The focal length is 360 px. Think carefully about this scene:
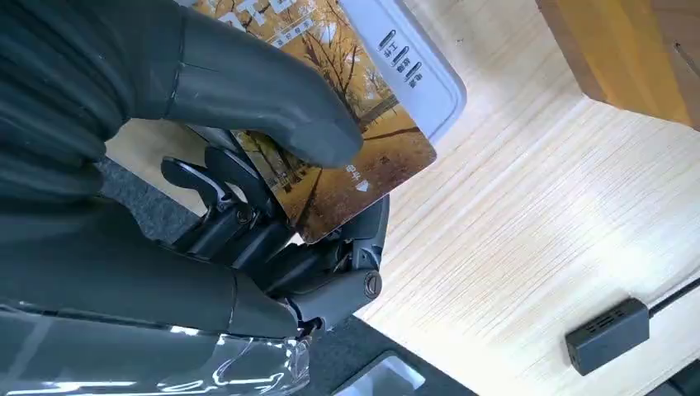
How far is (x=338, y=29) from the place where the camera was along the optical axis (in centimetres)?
12.4
